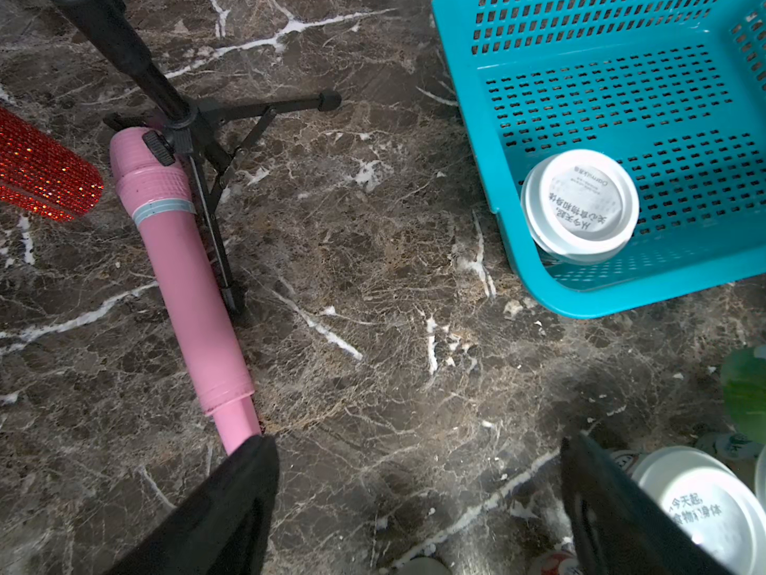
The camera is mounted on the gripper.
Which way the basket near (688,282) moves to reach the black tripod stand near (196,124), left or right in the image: left.
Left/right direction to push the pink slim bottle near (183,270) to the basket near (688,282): right.
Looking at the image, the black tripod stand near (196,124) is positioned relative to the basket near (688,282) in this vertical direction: up.
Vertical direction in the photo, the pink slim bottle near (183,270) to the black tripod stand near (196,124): up.
